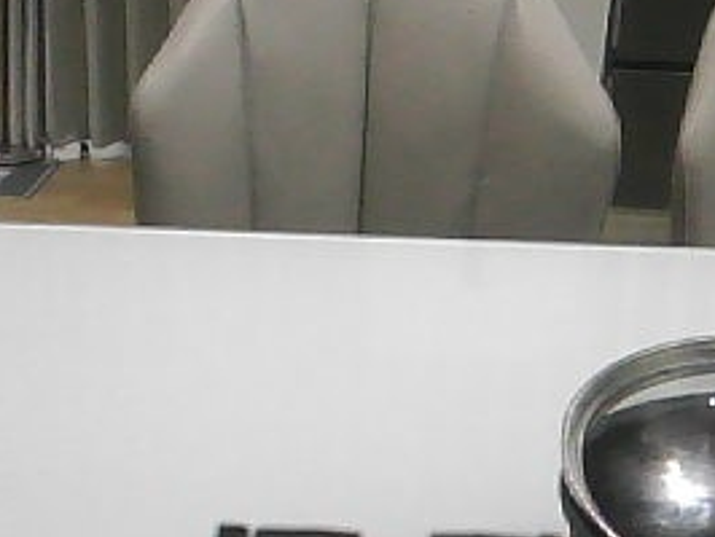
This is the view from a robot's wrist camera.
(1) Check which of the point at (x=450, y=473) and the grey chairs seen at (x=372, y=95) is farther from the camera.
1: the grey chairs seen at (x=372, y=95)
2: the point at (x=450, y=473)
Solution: 1
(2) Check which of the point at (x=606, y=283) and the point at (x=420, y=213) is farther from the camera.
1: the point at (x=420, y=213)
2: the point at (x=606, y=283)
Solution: 1
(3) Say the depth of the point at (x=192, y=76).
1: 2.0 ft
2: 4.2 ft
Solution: 2
